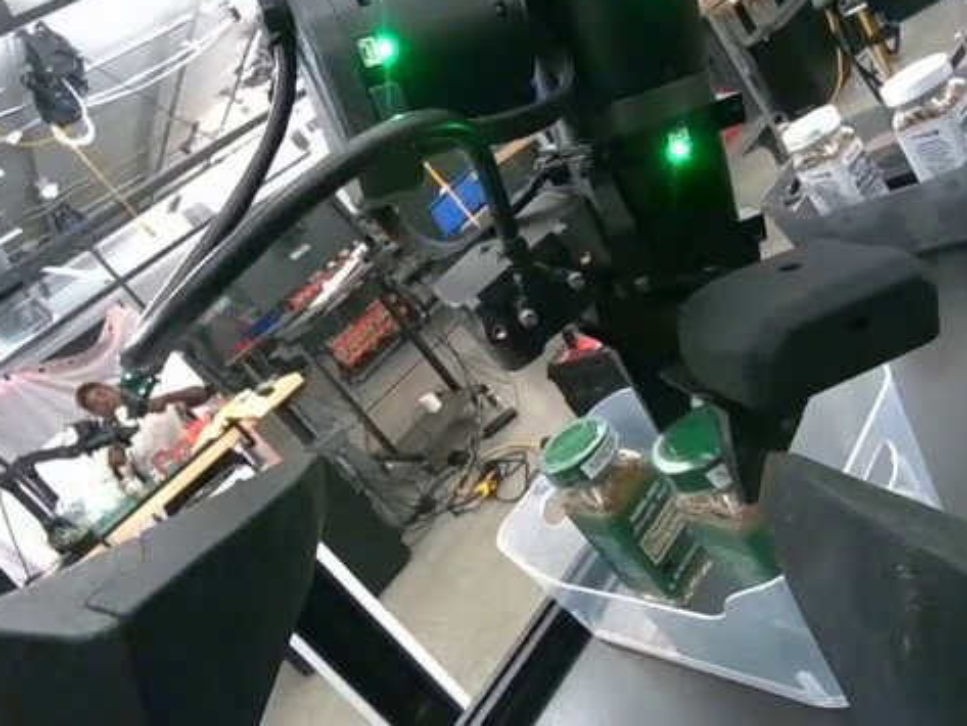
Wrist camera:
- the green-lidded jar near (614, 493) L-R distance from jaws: Right: 2.2 in.
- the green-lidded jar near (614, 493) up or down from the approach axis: Down.
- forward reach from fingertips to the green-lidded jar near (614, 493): 7.9 in.
